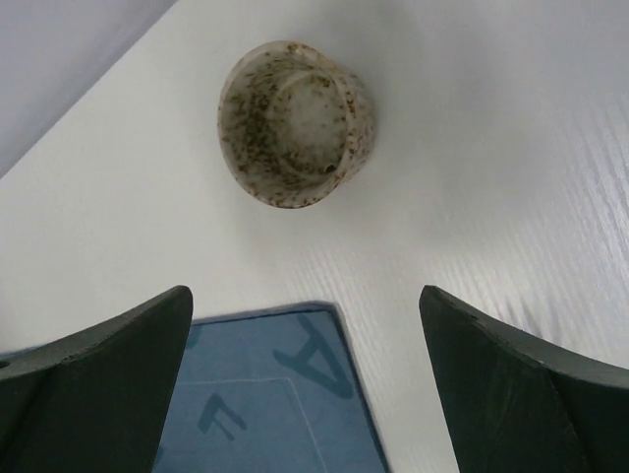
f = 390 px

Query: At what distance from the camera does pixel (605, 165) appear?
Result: 15.3 centimetres
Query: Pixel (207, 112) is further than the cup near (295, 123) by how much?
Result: 3.4 centimetres
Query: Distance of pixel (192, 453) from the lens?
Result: 34.3 centimetres
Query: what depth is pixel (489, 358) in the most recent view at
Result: 9.3 centimetres
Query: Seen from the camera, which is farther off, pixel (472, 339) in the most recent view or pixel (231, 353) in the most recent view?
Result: pixel (231, 353) in the most recent view
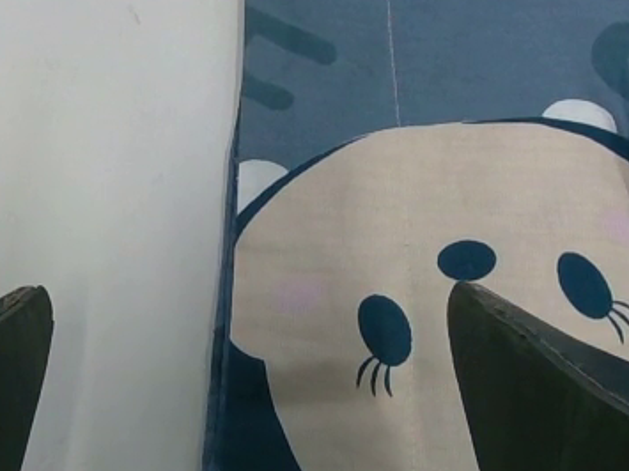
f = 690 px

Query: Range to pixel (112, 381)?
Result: 17.8 centimetres
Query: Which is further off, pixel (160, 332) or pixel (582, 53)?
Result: pixel (582, 53)
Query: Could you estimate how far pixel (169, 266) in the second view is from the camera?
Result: 19.2 centimetres
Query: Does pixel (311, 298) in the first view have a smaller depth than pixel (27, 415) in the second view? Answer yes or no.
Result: no
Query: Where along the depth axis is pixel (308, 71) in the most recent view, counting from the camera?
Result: 21.9 centimetres
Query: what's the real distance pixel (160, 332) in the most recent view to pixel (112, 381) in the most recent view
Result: 1.8 centimetres
